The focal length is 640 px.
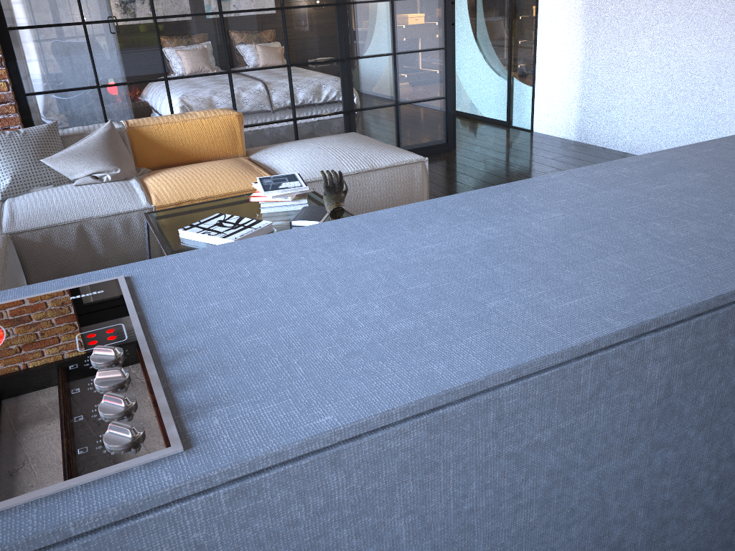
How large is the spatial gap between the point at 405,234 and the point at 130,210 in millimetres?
2305

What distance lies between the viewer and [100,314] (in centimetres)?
91

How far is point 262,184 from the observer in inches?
110

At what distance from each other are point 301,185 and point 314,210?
175 mm

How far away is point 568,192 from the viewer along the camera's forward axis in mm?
1299

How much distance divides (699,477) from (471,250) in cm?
50

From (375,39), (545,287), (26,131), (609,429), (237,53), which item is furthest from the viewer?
(375,39)

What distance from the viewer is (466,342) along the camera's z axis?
776mm

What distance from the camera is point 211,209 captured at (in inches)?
112

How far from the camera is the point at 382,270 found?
0.99 metres

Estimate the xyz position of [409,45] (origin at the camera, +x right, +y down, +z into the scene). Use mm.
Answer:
(320, -1784, 4848)

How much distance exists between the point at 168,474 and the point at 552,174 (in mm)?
1110

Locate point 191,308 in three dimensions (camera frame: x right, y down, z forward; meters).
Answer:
(-0.25, 0.04, 0.91)

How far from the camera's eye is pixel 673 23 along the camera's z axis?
429 cm

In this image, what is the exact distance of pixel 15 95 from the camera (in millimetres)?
3837

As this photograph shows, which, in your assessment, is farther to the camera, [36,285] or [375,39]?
[375,39]

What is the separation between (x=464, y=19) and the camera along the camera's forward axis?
20.9 ft

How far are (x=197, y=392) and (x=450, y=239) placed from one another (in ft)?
1.78

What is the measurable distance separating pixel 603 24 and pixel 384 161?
2.41 m

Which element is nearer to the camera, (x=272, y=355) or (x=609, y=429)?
(x=272, y=355)

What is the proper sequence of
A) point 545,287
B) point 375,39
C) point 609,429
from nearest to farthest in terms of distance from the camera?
1. point 609,429
2. point 545,287
3. point 375,39

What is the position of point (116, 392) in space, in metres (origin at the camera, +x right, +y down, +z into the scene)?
(-0.28, 0.13, 0.72)
